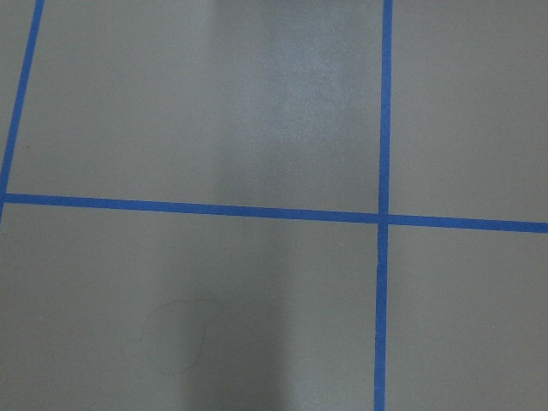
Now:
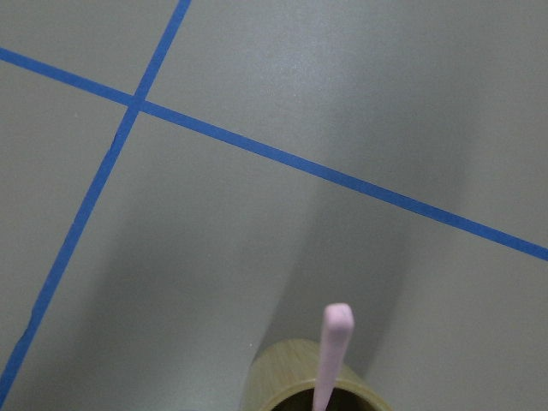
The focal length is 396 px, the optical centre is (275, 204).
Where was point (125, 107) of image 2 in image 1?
[375, 225]
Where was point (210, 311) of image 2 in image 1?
[514, 373]
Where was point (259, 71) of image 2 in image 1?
[470, 159]
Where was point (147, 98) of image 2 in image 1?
[390, 212]
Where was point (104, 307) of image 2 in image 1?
[429, 396]
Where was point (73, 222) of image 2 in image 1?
[375, 333]
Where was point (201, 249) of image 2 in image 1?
[486, 324]
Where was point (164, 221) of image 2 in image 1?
[447, 310]
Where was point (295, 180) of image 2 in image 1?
[538, 242]
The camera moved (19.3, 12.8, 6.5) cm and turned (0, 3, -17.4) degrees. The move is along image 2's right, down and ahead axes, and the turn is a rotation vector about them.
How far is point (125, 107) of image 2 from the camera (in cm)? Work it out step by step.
Same point in image 1: (375, 225)
Lens distortion: small
With the camera's turn undone = (375, 225) rotated by (0, -3, 17.4) degrees = (343, 250)
Shift in x = 343 - 125 = 218 px
Pixels from centre = 343 - 275 = 68 px
Depth = (focal length * move right - pixels from centre * move ahead) / shift = (396 * 19.3 - 68 * 6.5) / 218 = (7642.8 - 442) / 218 = 7200.8 / 218 = 33.0 cm
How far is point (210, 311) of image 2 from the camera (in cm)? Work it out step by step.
Same point in image 1: (514, 373)
Lens distortion: small
With the camera's turn undone = (514, 373) rotated by (0, -3, 17.4) degrees = (428, 428)
Shift in x = 428 - 210 = 218 px
Pixels from centre = 428 - 275 = 153 px
Depth = (focal length * move right - pixels from centre * move ahead) / shift = (396 * 19.3 - 153 * 6.5) / 218 = (7642.8 - 994.5) / 218 = 6648.3 / 218 = 30.5 cm
